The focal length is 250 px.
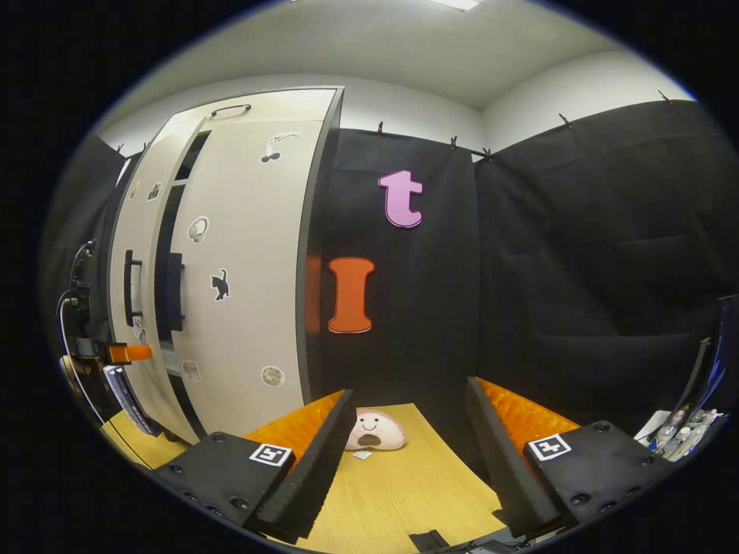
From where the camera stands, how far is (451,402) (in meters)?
0.982

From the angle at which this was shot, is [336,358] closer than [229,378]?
No

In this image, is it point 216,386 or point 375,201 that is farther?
point 375,201

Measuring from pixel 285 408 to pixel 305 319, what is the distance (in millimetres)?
200

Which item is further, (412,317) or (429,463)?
(412,317)

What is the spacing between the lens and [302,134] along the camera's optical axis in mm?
415

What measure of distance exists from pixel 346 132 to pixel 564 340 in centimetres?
149.1

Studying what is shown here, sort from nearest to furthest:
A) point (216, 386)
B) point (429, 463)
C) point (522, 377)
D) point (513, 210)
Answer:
point (216, 386), point (429, 463), point (522, 377), point (513, 210)

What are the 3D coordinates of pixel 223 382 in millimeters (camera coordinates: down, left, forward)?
(209, 271, 350)

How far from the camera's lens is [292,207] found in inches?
16.17

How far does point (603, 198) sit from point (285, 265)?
38.56 inches

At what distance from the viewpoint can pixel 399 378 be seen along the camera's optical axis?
96.5cm

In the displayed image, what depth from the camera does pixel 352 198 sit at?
1.017 m

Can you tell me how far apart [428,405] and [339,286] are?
736mm

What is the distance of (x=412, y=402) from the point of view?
95.7 cm

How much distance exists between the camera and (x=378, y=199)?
3.390 ft

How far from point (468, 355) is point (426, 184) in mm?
947

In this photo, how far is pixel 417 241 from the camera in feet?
3.393

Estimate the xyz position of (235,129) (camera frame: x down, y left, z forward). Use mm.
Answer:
(-345, 296, 369)

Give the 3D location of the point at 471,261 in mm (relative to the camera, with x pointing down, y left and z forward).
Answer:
(-85, -466, 1061)

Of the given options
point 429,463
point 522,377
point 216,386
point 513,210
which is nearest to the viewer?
point 216,386

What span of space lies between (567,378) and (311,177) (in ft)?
3.514

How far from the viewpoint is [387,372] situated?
96.0 centimetres
